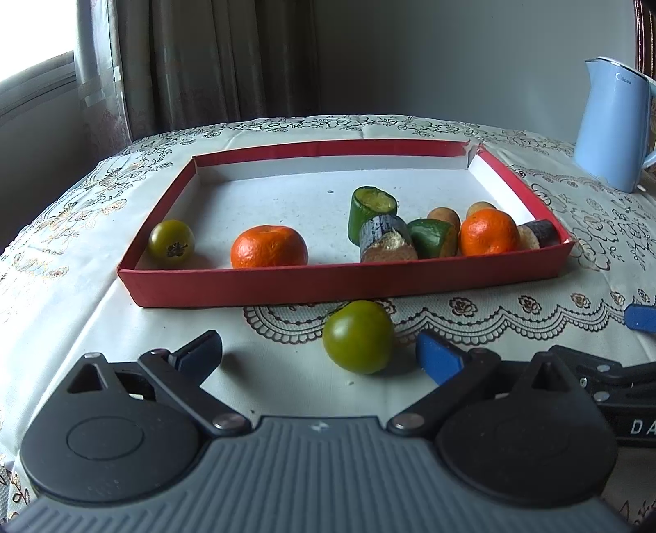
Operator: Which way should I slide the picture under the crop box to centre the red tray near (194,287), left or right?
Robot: Right
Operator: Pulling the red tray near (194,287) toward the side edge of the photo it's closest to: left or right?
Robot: Left
